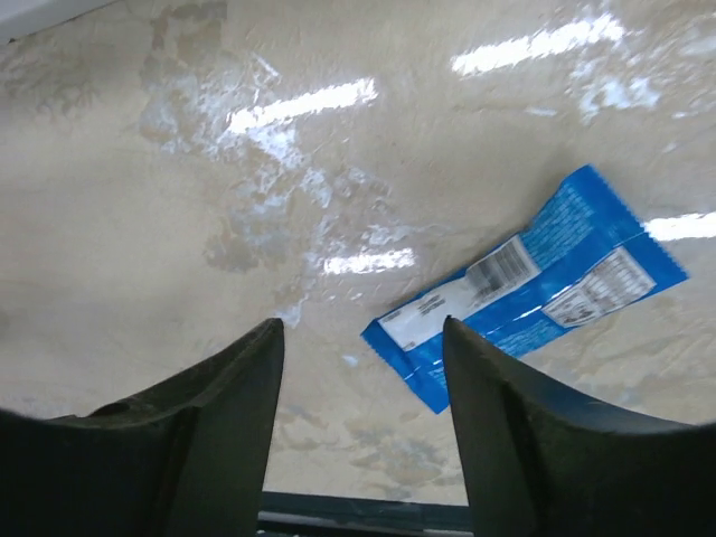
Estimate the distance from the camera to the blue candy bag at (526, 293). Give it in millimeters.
195

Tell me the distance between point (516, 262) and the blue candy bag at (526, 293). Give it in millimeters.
15

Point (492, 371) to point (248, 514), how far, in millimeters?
67

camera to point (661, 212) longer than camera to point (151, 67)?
No

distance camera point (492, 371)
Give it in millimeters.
96

